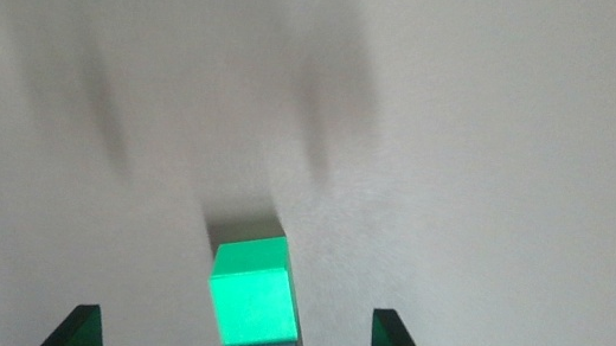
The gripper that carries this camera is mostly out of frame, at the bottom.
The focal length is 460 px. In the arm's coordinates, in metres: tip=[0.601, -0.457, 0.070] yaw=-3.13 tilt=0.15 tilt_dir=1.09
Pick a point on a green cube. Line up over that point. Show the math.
Green cube: pixel (254, 307)
Where the gripper would land: (239, 328)
Gap right in the picture ≈ 0.005 m
Gap up in the picture ≈ 0.008 m
Picture right, in the arm's axes = (cos(yaw), sin(yaw)) = (cos(-3.13), sin(-3.13)) = (-1.000, -0.012)
Picture up, in the arm's axes = (-sin(yaw), cos(yaw)) = (0.012, -1.000)
Move = gap right × picture right + gap up × picture up = 0.005 × (-1.000, -0.012) + 0.008 × (0.012, -1.000) = (-0.005, -0.008) m
New position = tip + move = (0.601, -0.457) + (-0.005, -0.008) = (0.596, -0.465) m
Length of the move = √((-0.005)² + (-0.008)²) = 0.009 m
Lined up before moving (within 0.02 m)? 0.009 < 0.02, so yes
